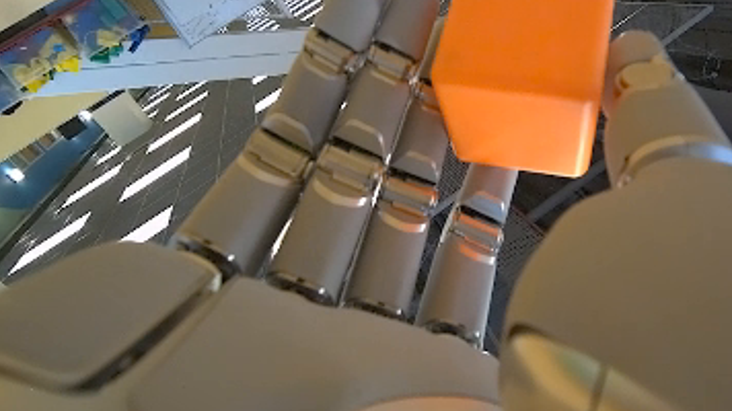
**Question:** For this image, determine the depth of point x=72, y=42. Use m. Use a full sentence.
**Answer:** The distance between the camera and point x=72, y=42 comes out to 4.26 metres.

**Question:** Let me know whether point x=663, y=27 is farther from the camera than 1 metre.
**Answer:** Yes.

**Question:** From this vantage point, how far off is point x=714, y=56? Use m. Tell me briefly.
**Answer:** The scene depth at point x=714, y=56 is 4.15 metres.

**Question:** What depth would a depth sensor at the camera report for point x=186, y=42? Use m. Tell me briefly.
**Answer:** From the lens, point x=186, y=42 is about 4.68 metres away.

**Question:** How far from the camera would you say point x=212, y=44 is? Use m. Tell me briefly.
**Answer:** Point x=212, y=44 appears at a camera distance of 4.77 metres.

